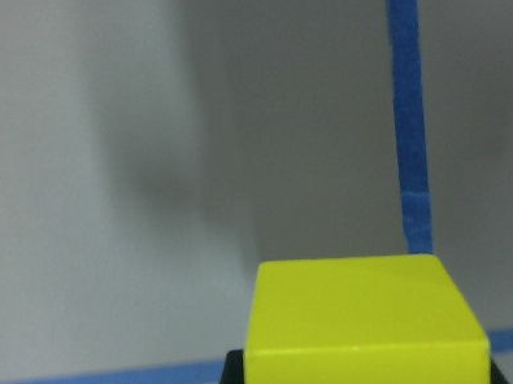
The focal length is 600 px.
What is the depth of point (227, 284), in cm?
21.3
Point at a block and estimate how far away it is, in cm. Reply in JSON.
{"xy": [366, 353], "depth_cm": 12.1}
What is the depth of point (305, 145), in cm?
20.2
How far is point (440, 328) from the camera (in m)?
0.13
